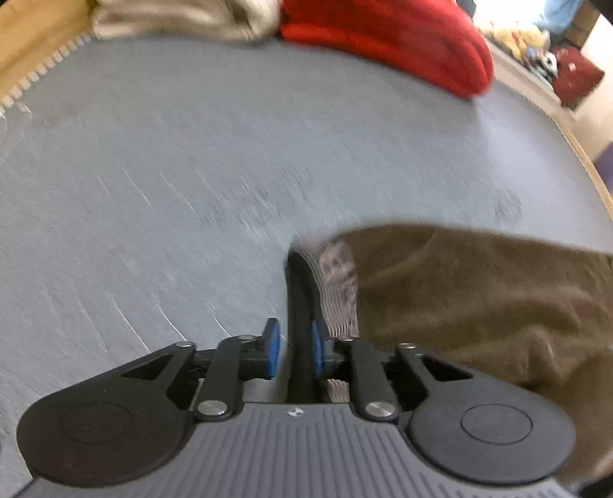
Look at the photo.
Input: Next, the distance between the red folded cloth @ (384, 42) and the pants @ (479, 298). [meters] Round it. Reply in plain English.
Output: The vector from the red folded cloth @ (384, 42) to the pants @ (479, 298) has a length of 0.62 meters.
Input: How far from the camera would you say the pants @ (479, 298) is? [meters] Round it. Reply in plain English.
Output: The pants @ (479, 298) has a depth from the camera of 0.25 meters.
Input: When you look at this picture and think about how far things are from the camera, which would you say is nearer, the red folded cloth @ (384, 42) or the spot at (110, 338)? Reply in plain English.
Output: Of the red folded cloth @ (384, 42) and the spot at (110, 338), the shallower in depth is the spot at (110, 338).
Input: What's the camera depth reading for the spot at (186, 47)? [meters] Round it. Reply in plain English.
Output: The range from the camera to the spot at (186, 47) is 0.48 meters.
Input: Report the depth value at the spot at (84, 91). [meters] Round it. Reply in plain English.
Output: The estimated depth of the spot at (84, 91) from the camera is 0.36 meters.
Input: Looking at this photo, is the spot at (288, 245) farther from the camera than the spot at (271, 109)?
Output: nope
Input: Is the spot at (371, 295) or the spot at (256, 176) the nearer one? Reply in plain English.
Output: Checking the spot at (371, 295) against the spot at (256, 176), the one with less depth is the spot at (371, 295).
